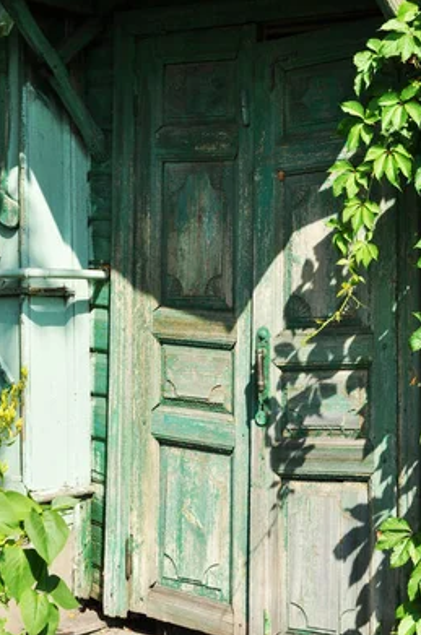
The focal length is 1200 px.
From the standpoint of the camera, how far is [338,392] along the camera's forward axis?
15.5ft

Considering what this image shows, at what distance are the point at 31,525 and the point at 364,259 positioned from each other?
6.41 ft

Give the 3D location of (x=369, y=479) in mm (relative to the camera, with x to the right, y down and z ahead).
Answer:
(615, 626, 4652)

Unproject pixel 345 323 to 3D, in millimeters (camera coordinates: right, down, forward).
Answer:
(531, 26, 4712)

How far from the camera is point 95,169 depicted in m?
5.52

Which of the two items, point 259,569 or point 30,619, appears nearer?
point 30,619

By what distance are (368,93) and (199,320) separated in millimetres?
1272

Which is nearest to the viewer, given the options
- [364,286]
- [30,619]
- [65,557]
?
[30,619]

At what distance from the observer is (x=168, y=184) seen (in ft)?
17.3

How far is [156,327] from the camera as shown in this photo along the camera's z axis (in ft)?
17.4

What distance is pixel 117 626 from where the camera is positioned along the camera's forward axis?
5480mm

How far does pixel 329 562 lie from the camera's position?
478cm

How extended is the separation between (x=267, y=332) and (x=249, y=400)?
299mm

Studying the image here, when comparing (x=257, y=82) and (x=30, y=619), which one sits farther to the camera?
(x=257, y=82)

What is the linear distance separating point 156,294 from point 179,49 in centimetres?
108

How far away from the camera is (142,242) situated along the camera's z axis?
5347mm

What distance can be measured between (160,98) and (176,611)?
2229 mm

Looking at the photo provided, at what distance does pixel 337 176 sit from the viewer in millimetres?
4484

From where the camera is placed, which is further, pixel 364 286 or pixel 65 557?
pixel 65 557

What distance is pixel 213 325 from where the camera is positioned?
5106 mm

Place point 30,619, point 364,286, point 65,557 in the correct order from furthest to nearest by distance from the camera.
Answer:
point 65,557, point 364,286, point 30,619

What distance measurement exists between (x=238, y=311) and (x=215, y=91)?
37.4 inches

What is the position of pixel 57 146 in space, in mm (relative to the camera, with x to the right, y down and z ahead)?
(-695, -776, 5449)
